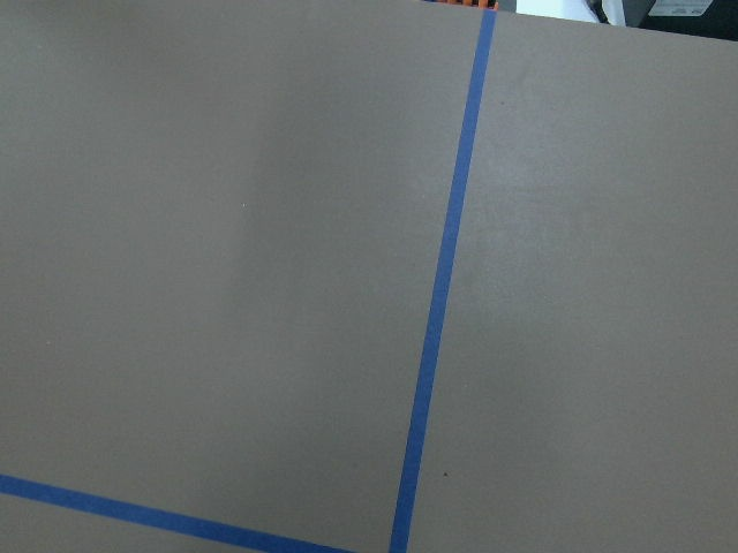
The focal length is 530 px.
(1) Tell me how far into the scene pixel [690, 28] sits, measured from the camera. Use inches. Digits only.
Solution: 19.6
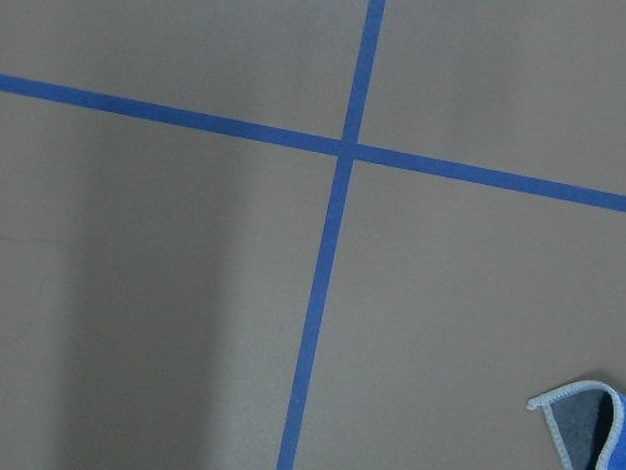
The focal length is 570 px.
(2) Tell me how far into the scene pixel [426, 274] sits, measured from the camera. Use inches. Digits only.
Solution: 13.8
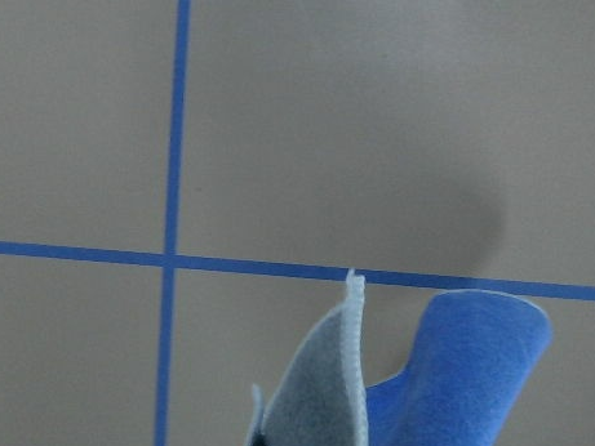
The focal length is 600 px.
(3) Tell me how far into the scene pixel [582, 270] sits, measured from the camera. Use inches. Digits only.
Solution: 16.9
